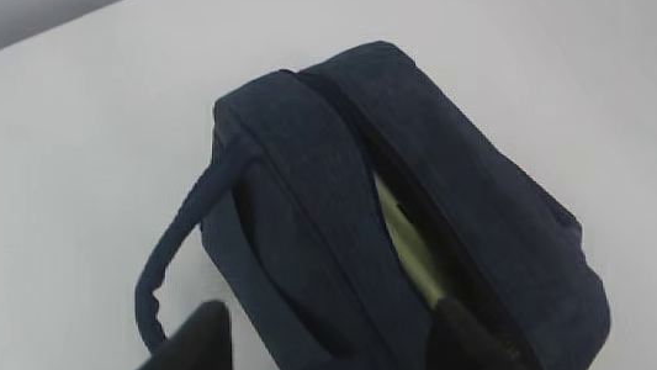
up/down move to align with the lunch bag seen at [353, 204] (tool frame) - Down 3 centimeters.
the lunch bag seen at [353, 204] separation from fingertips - 15 centimeters.
